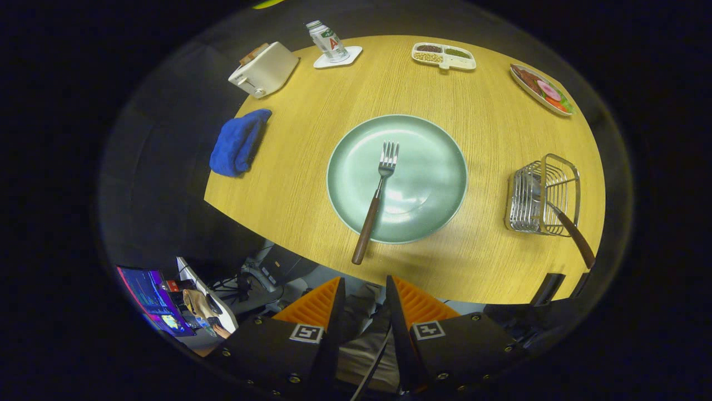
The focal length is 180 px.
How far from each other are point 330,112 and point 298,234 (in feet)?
0.947

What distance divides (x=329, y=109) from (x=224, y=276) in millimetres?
1640

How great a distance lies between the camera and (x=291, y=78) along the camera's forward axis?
0.405m

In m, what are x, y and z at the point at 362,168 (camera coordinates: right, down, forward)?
(0.003, -0.071, 0.281)

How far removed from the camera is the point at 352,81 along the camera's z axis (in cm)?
32.4

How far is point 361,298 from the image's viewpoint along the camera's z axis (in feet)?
2.622

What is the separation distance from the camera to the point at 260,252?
135.4cm

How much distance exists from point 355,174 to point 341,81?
29.6cm

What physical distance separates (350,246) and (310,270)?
3.166 feet

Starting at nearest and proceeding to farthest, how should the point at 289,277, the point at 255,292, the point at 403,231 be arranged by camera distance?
1. the point at 403,231
2. the point at 289,277
3. the point at 255,292

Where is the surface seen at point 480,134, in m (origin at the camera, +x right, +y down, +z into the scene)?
(0.198, -0.138, 0.228)

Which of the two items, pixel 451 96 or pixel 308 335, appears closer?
pixel 308 335

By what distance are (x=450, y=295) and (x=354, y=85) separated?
49.8cm

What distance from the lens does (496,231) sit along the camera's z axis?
211mm

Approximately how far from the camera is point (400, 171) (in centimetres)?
26.3

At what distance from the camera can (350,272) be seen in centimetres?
27.7

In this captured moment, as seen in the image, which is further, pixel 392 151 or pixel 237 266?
pixel 237 266

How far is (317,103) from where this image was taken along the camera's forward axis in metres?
0.344

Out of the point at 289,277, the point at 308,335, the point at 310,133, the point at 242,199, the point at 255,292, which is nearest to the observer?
the point at 308,335

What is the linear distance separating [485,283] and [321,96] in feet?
1.746

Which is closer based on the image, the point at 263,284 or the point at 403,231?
the point at 403,231

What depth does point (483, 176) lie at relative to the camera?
22.6cm

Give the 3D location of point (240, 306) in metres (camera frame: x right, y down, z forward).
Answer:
(-0.867, 0.818, 0.913)
